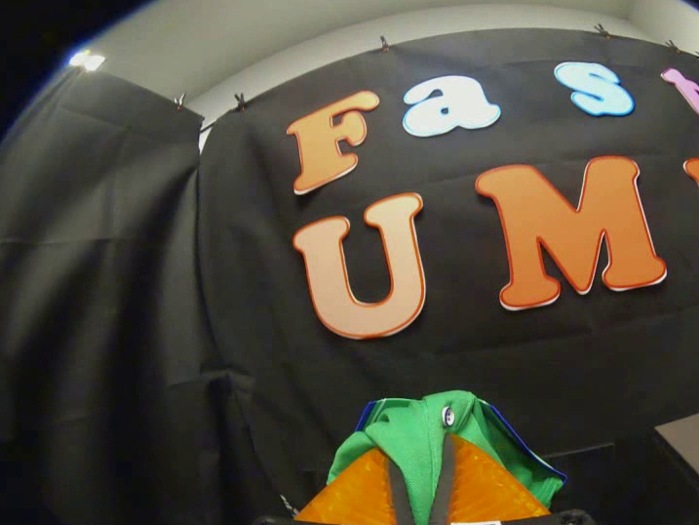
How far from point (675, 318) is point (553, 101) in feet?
2.10

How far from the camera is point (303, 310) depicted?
79.3cm

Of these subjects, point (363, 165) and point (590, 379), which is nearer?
point (590, 379)

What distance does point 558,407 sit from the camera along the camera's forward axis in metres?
0.47

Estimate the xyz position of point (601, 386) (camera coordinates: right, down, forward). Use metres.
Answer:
(0.489, 0.269, 0.435)

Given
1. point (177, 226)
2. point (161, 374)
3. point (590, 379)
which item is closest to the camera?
point (590, 379)

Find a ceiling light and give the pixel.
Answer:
(87,60)

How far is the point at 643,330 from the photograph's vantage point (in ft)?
1.35

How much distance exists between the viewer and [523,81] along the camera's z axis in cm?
61.7

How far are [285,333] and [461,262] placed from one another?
0.49 metres

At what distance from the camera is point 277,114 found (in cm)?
98.4

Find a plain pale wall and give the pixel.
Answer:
(334,15)

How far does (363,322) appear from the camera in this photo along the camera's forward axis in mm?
705

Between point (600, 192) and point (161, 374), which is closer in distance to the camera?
point (600, 192)

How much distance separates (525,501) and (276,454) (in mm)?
847

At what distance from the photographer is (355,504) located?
70mm

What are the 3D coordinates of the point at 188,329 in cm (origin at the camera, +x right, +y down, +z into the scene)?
(-43.4, 17.7, 75.2)

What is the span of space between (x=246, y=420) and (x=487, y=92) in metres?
1.15

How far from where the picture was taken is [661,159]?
0.42m
